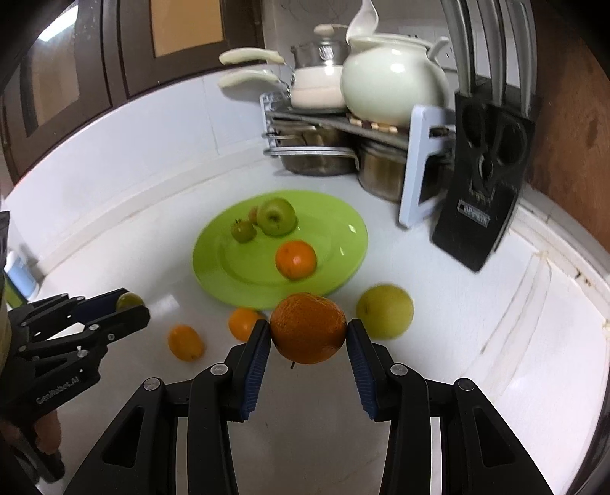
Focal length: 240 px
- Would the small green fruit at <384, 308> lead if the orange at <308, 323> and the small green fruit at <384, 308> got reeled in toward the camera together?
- no
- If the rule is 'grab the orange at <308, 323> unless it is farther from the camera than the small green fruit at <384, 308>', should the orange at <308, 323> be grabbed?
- yes
